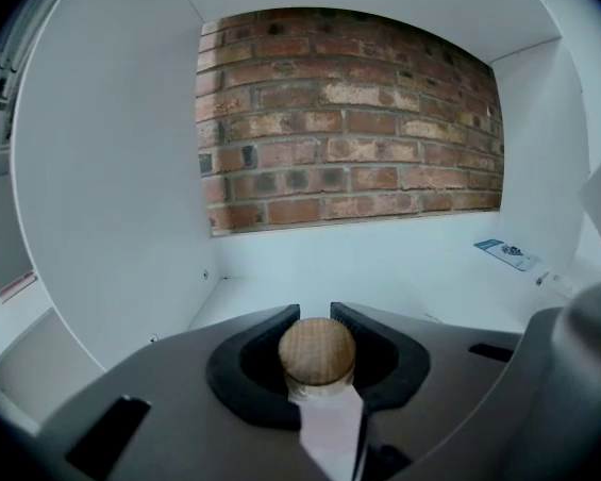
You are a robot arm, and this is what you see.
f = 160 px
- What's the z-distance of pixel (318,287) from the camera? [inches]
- 9.7 in.
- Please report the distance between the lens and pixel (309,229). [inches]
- 10.4 in.
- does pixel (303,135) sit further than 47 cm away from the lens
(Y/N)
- N.
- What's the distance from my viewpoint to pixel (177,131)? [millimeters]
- 160 mm.
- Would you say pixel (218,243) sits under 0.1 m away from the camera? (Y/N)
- N.
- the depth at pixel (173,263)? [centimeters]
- 17.0 cm.
